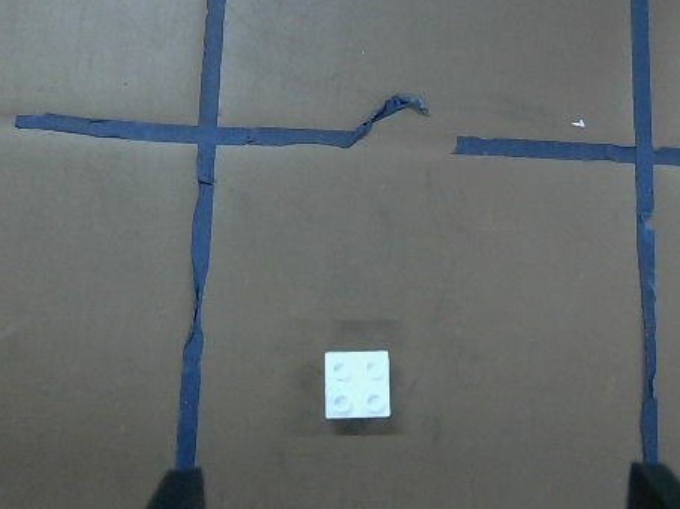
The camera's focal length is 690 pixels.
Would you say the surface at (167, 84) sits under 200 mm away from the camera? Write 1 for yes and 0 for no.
0

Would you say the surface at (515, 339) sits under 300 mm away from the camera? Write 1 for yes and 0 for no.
0

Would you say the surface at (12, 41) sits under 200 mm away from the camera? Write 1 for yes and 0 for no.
0

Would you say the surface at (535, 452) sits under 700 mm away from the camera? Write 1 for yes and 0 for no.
1

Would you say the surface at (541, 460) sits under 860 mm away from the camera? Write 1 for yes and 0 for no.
1

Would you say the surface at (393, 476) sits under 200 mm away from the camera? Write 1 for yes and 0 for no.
0

